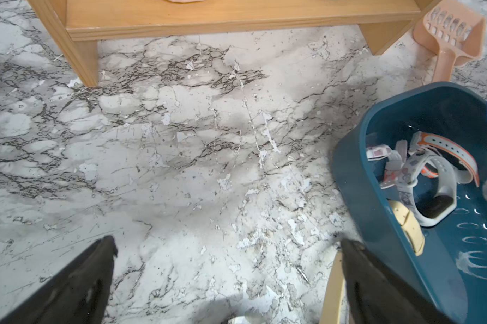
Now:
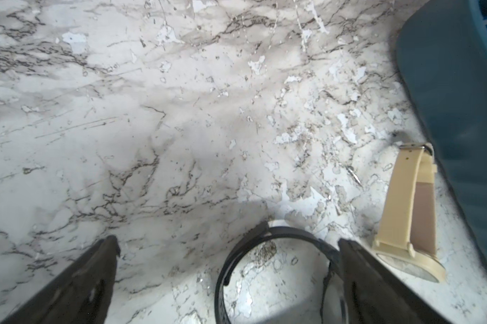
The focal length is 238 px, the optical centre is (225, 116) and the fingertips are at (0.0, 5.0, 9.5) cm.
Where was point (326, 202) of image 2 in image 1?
[279, 299]
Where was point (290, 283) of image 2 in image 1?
out of view
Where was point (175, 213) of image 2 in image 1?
[155, 313]
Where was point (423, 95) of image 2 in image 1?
[351, 205]
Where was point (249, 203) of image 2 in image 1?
[215, 302]
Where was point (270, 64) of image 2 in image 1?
[234, 180]
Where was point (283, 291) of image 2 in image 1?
out of view
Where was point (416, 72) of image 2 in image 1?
[345, 187]
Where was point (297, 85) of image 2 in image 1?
[255, 196]
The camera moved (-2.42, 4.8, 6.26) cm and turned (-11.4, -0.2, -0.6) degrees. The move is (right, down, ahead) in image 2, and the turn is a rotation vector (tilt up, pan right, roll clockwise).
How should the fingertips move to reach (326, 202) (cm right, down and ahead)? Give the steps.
Same point in image 1: (279, 299)
Lens distortion: small
Without the rotation = (279, 299) rotated by (11.4, 0.2, 0.6) degrees = (272, 233)
Disparity in x = 272 − 326 = -54 px
Pixels from centre = 272 − 225 = 47 px
Depth = (focal length × move right − pixels from centre × move ahead) / disparity = (238 × (-2.42) − 47 × 6.26) / (-54) = (-575.96 − 294.22) / (-54) = -870.18 / (-54) = 16.1 cm
Right of the camera ≈ 6.8 cm
Down from the camera ≈ 5.5 cm
From the fingertips = (right, down, depth) − fingertips = (6.8, 5.5, 16.1) − (0.0, 5.0, 9.5) = (6.8, 0.5, 6.6) cm
If I closed now, would that point be between the fingertips? no
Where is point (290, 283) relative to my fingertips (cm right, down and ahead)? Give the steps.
Same point in image 1: out of view, so can't triangulate
Depth by eye ≈ 15.0 cm
Right of the camera ≈ 4.1 cm
Down from the camera ≈ 9.9 cm
From the fingertips = (right, down, depth) − fingertips = (4.1, 9.9, 15.0) − (0.0, 5.0, 9.5) = (4.1, 4.9, 5.5) cm
If I closed now, would that point be between the fingertips? no
